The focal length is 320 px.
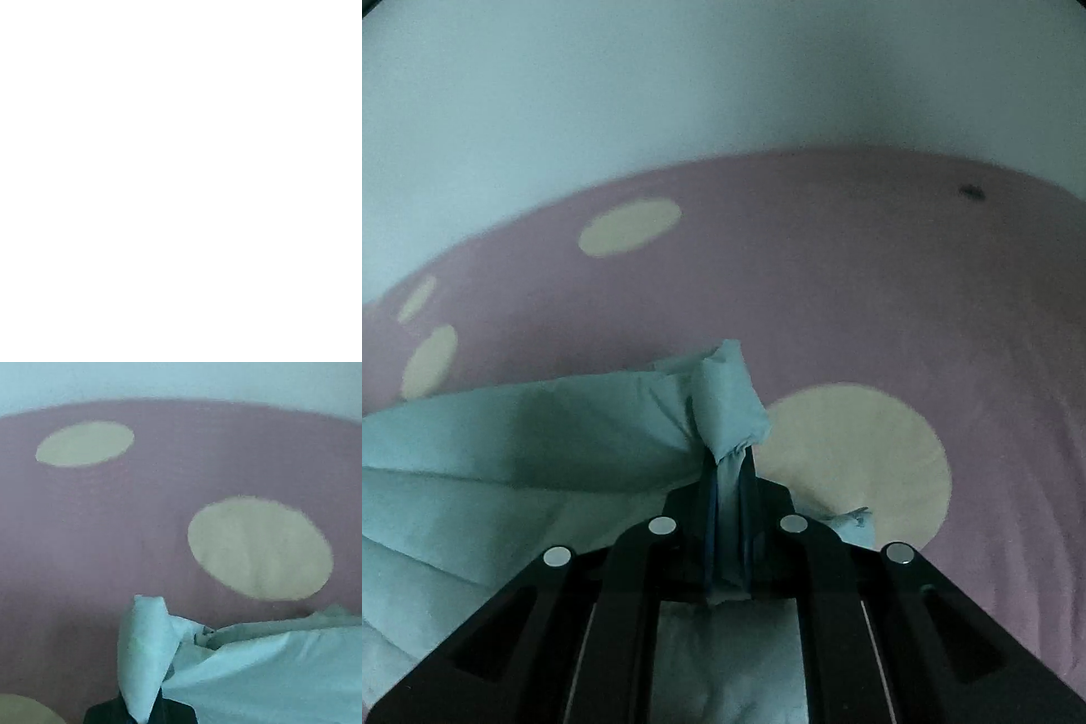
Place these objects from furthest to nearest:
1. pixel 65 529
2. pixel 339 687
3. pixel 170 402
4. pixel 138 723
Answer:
1. pixel 170 402
2. pixel 65 529
3. pixel 339 687
4. pixel 138 723

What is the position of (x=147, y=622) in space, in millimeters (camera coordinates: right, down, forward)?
(-13, 30, 119)

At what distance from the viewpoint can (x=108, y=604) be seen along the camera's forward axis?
0.550ft

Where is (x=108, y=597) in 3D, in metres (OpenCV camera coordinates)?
(-0.039, 0.029, 0.171)

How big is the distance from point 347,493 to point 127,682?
24.6 centimetres

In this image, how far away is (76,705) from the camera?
12.8 centimetres

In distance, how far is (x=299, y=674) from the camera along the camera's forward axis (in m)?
0.137

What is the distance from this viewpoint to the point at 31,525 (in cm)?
21.5

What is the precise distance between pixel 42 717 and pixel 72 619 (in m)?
0.055

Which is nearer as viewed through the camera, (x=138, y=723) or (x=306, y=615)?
(x=138, y=723)

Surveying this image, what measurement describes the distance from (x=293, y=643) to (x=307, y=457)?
214mm

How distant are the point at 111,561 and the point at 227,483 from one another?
116 mm

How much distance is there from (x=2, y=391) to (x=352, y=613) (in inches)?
21.53

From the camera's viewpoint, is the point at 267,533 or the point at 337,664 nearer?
the point at 337,664

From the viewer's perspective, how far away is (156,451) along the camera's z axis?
0.949 ft

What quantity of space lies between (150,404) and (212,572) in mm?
281

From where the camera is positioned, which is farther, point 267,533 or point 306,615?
point 267,533

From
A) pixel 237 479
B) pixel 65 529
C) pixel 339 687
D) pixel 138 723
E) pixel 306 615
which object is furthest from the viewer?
pixel 237 479

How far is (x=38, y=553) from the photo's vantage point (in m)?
0.195

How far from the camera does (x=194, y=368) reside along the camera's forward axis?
429mm

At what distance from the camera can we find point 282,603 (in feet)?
0.567

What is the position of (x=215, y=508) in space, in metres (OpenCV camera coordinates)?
(0.024, -0.025, 0.228)

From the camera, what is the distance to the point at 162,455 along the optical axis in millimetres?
283
